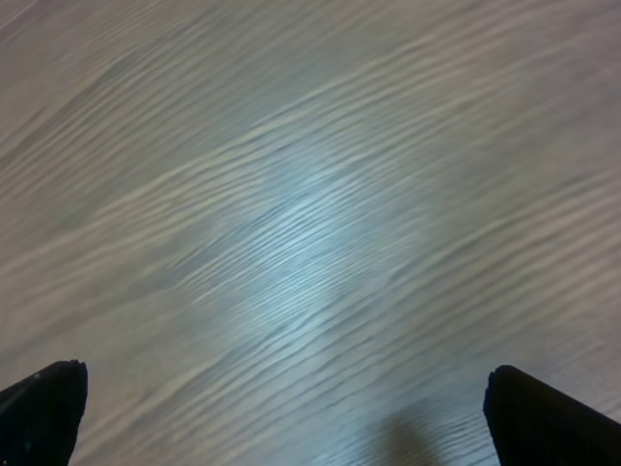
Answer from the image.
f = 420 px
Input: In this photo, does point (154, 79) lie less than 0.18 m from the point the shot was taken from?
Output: No.
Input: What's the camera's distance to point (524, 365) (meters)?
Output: Depth: 0.323 m.
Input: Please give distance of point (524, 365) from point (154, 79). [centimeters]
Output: 39.0 cm
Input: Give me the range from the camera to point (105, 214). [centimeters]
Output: 36.9 cm or so.
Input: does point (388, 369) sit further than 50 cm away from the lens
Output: No.
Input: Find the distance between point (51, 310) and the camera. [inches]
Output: Around 14.5 in.
